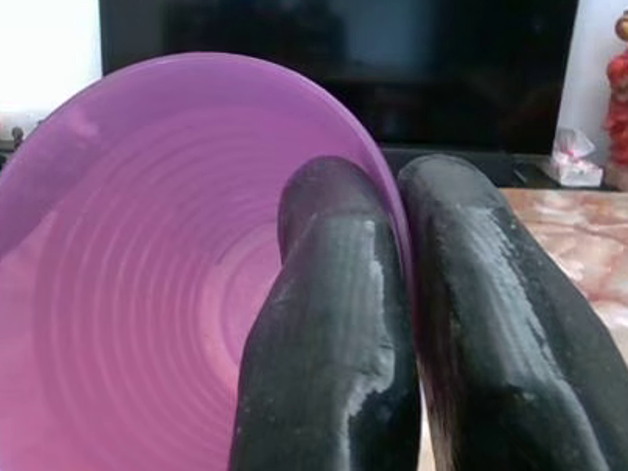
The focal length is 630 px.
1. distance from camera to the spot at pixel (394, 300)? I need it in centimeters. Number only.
6.3
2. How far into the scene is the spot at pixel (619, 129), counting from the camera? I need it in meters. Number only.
1.390
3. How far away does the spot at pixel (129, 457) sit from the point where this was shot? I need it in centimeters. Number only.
11.4
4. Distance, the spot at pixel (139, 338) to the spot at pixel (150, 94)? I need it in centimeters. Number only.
5.3
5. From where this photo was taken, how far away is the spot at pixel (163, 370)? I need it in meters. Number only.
0.136
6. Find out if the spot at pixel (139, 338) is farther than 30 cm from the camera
no
